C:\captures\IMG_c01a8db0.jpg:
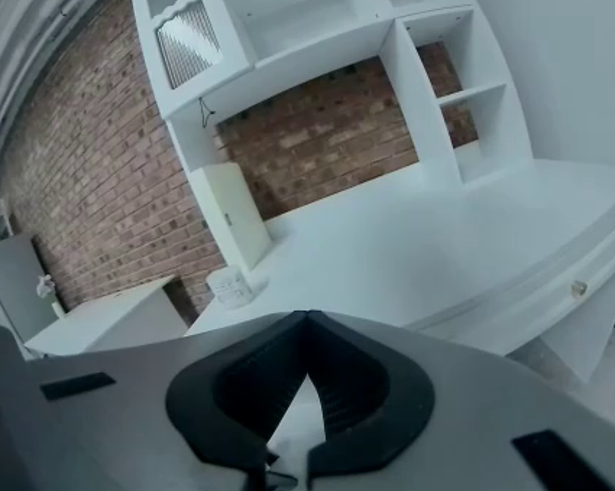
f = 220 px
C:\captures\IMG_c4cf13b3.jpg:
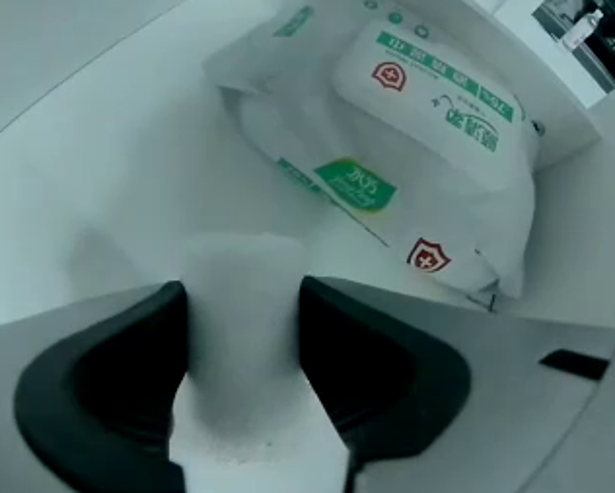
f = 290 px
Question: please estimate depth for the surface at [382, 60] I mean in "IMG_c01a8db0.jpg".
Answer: 54 centimeters

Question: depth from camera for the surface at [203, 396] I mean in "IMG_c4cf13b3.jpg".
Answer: 10 centimeters

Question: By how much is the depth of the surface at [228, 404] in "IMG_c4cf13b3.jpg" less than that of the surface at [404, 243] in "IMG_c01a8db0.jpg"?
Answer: 30 centimeters

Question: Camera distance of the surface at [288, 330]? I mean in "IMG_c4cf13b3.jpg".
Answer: 10 centimeters

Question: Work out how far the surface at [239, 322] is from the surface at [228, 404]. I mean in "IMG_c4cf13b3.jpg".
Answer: 3 centimeters

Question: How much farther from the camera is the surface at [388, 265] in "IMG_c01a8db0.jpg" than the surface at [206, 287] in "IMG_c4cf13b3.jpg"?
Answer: 27 centimeters

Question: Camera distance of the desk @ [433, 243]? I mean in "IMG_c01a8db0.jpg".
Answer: 36 centimeters

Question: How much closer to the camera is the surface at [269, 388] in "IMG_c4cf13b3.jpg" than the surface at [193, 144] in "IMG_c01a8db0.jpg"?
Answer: 49 centimeters

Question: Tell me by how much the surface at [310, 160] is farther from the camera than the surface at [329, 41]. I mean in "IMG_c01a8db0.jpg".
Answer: 39 centimeters

